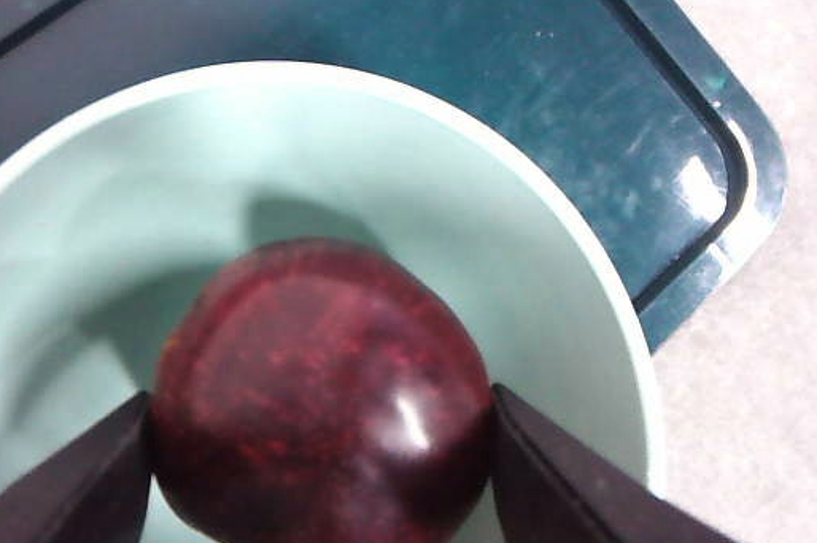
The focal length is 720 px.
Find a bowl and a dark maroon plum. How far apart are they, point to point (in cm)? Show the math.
Bowl: at (34, 313), depth ≈ 14.3 cm
Dark maroon plum: at (323, 394), depth ≈ 10.9 cm
Gap in the image plane ≈ 5.8 cm
Depth gap = 14.3 - 10.9 = 3.4 cm
Distance = √(gap in the image plane² + depth gap²) = √(5.8² + 3.4²) = 6.7 cm
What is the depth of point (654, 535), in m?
0.077
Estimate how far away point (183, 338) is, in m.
0.121
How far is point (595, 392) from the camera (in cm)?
12.4
